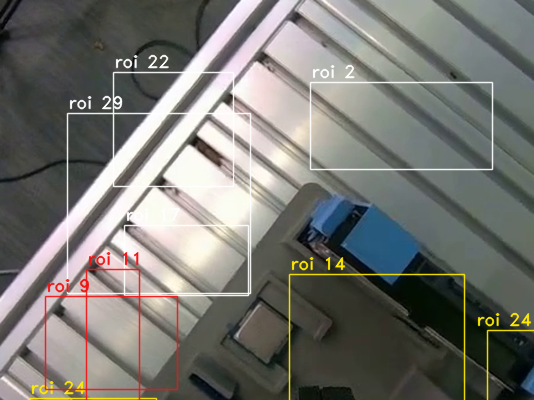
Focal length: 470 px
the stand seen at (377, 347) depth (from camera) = 33 centimetres
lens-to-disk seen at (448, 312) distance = 19 centimetres
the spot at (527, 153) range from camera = 35 centimetres
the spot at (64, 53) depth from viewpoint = 125 centimetres
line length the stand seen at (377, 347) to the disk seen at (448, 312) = 15 centimetres
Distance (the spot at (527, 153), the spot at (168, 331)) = 30 centimetres
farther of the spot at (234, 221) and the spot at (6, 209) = The spot at (6, 209)
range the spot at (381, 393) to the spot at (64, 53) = 122 centimetres
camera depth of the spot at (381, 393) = 32 centimetres
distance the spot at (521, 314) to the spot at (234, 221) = 22 centimetres
